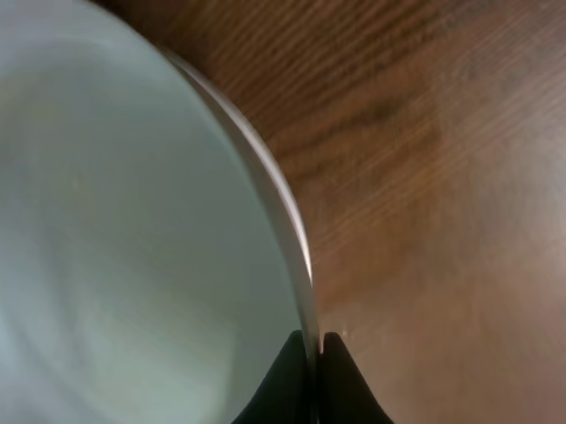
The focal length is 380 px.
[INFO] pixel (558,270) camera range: 14cm
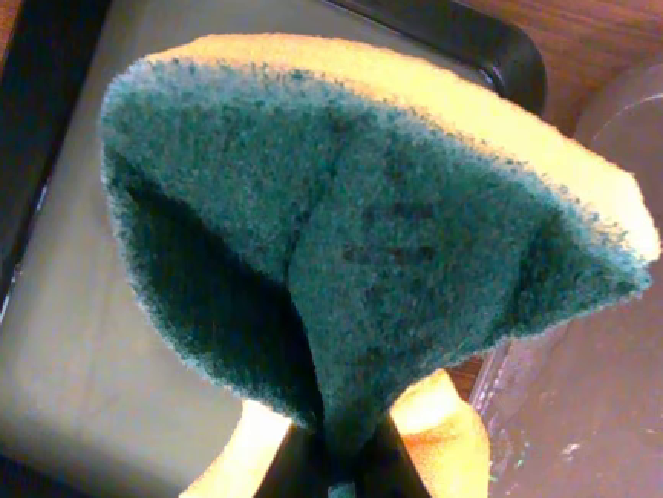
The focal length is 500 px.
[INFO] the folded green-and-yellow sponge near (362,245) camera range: 7cm
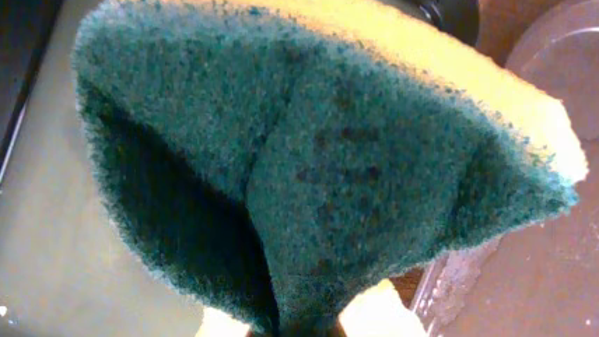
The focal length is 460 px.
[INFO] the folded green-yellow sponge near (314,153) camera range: 7cm
